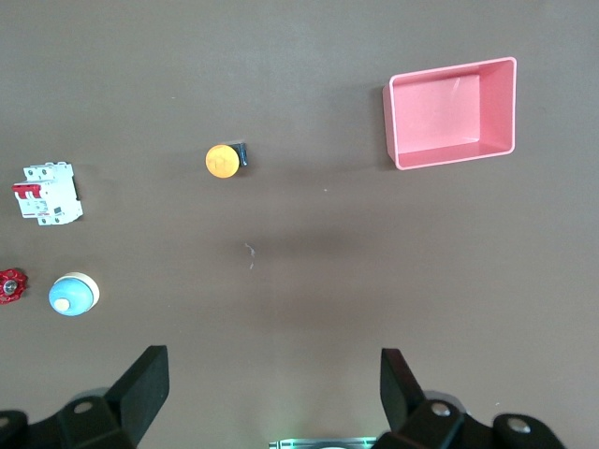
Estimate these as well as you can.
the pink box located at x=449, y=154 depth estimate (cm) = 47
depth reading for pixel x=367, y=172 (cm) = 51
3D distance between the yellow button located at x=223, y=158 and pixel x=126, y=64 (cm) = 19
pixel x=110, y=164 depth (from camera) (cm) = 50
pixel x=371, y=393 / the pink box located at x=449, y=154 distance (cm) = 42
